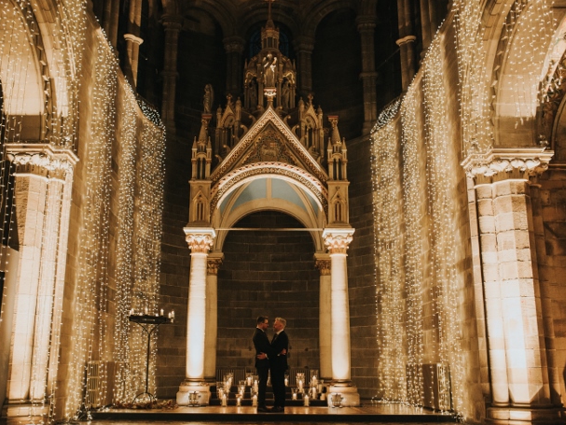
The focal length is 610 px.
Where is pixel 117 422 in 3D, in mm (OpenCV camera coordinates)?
(-3013, 3830, 11014)

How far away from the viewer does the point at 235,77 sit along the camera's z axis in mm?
20676

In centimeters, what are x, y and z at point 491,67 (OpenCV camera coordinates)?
(380, -263, 1111)

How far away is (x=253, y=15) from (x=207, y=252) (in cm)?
1000

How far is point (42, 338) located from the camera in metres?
10.6

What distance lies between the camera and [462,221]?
11.7 metres

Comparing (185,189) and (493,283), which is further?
(185,189)

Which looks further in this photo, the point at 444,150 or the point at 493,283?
the point at 444,150

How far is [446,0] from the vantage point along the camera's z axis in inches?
564

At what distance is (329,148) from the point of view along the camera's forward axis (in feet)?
52.7

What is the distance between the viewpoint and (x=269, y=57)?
17183 mm

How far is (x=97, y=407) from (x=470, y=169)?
9088 millimetres

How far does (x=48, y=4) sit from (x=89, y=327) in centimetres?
648

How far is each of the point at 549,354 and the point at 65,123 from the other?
32.6ft

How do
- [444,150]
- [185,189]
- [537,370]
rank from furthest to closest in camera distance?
[185,189]
[444,150]
[537,370]

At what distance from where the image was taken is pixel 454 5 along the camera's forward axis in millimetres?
12013

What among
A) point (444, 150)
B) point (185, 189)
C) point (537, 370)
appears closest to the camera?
point (537, 370)

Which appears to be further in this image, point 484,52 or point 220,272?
point 220,272

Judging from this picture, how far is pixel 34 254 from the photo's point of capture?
1091 centimetres

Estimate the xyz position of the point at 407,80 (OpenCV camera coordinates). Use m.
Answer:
(3.50, -3.72, 17.21)

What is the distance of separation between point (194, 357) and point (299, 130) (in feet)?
21.5

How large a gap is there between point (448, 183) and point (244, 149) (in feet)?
18.7

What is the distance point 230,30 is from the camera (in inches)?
837
